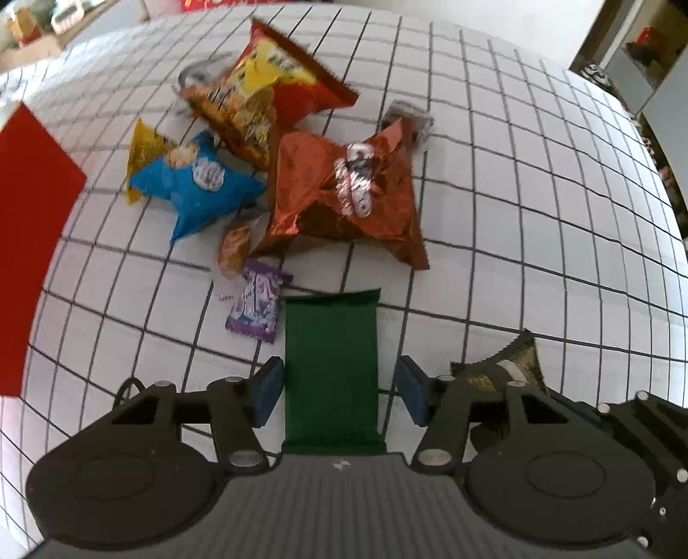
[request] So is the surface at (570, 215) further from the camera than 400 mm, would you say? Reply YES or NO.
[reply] NO
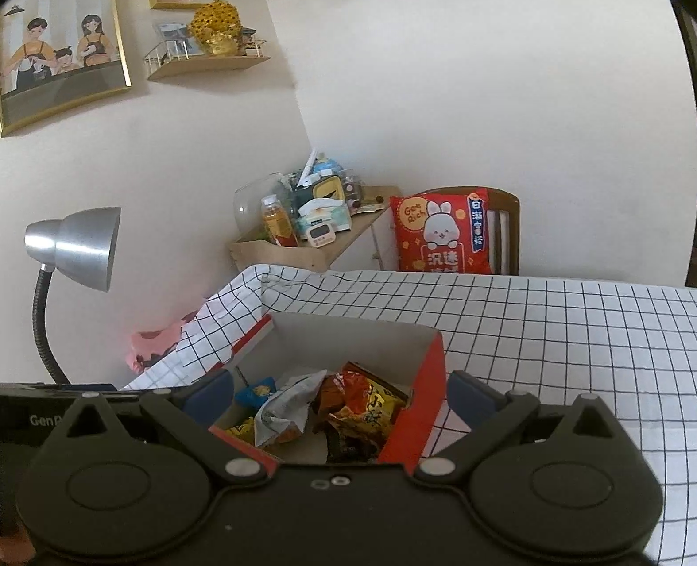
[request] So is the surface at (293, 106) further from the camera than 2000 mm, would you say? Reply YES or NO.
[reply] NO
